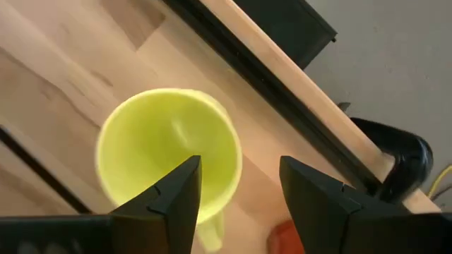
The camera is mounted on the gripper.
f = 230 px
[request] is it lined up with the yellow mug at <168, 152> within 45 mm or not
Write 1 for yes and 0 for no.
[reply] 0
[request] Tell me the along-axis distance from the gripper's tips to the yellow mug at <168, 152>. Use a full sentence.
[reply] The fingertips would draw level with the yellow mug at <168, 152> after a forward move of 83 mm.
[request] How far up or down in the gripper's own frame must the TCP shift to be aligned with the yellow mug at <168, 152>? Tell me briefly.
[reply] The gripper should go 35 mm down.
